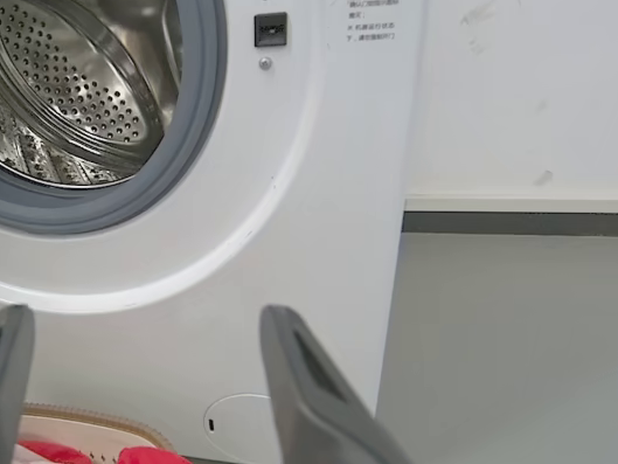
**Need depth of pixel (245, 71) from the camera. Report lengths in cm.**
Depth: 43.7 centimetres.

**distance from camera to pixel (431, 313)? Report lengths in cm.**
It's roughly 95.9 centimetres from the lens.

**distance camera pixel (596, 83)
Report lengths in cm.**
104.3 centimetres.

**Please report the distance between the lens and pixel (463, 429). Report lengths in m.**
The depth is 0.752 metres.

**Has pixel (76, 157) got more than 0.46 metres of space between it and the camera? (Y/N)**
Y

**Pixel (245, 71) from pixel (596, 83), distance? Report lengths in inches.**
The distance is about 30.4 inches.

